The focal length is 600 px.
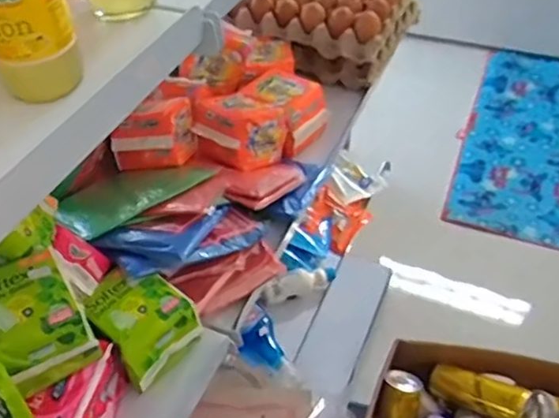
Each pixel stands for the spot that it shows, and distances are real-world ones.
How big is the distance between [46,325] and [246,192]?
329 mm

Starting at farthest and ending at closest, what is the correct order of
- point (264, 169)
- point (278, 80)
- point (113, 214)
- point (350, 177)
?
point (350, 177), point (278, 80), point (264, 169), point (113, 214)

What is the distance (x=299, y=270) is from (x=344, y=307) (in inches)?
26.17

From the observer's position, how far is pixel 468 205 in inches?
82.21

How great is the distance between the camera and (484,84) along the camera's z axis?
2.613 m

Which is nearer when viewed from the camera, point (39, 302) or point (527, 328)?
point (39, 302)

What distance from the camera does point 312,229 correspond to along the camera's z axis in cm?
134.2

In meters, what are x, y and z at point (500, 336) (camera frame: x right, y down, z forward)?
(0.735, 0.433, 2.214)

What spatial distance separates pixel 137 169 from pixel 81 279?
9.32 inches

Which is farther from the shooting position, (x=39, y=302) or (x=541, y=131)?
(x=541, y=131)

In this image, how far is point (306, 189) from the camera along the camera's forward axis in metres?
0.830

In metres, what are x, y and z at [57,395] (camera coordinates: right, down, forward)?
(-0.211, 0.178, 0.551)

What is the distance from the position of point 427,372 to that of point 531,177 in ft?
4.717

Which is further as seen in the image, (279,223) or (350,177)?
(350,177)

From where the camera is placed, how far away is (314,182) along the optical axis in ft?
2.750

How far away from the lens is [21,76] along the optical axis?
0.342m

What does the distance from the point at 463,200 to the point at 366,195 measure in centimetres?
80.6

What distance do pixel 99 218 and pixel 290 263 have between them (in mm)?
619

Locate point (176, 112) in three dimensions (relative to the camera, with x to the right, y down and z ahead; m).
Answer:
(-0.142, -0.132, 0.811)

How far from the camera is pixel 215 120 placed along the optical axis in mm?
837

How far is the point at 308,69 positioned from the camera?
1.082 metres

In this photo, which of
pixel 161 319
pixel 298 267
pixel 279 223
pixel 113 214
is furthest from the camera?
pixel 298 267

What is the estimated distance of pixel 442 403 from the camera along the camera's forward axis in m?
0.937
